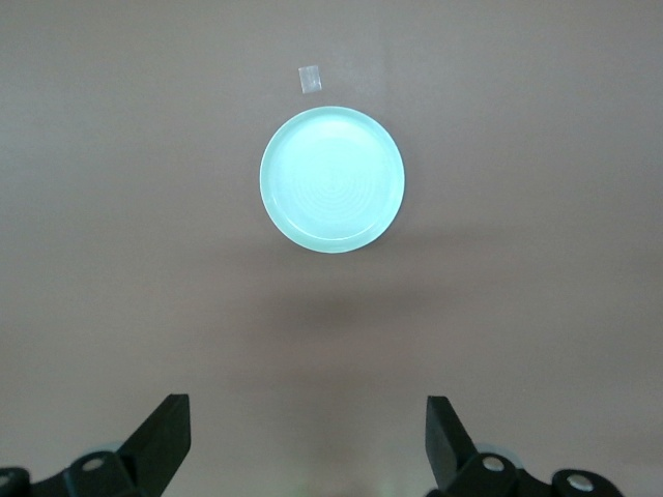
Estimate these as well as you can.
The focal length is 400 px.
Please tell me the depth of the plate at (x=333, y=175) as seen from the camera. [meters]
0.52 m

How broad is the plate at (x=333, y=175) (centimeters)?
19 cm

